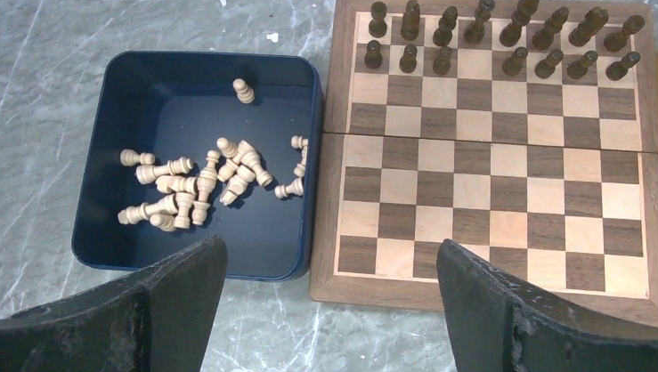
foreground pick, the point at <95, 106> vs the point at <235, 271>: the point at <235, 271>
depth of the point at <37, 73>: 16.2 in
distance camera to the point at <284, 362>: 12.9 in
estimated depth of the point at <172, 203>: 13.7 in
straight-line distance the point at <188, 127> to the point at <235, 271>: 5.8 in
